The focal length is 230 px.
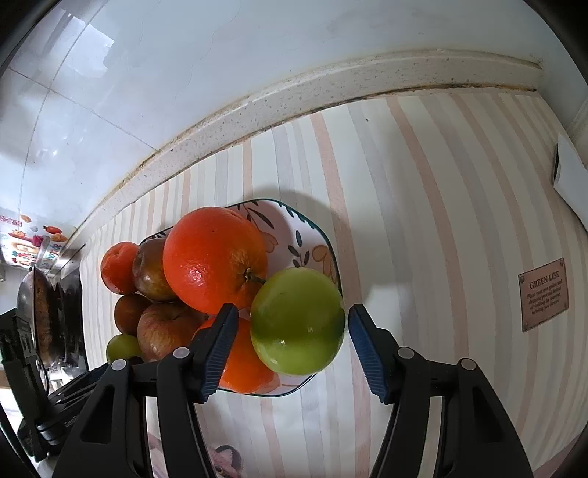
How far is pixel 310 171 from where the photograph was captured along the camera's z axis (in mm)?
201

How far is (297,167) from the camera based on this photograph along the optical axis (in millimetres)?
207

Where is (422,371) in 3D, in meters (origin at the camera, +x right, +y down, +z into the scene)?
(0.046, 0.043, 0.062)

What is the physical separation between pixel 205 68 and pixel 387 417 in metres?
0.343

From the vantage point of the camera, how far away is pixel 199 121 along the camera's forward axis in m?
0.218

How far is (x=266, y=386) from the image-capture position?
0.153 metres

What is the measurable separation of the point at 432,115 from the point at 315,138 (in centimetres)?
12.4

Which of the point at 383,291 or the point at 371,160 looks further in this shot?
the point at 371,160

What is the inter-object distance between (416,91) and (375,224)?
0.541 feet

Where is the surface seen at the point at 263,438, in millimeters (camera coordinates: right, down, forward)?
(-28, 185, 166)

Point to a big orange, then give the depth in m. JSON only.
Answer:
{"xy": [215, 257], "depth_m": 0.129}

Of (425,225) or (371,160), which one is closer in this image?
(425,225)

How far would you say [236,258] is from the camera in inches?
5.25

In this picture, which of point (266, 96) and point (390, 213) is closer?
point (390, 213)

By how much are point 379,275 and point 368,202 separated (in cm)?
5.9

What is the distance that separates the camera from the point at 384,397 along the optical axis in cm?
6.2

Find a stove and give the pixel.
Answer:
(73, 321)

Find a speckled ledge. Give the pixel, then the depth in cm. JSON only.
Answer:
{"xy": [331, 92], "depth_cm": 19.1}

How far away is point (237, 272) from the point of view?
5.26 inches

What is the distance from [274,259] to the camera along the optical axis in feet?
0.616
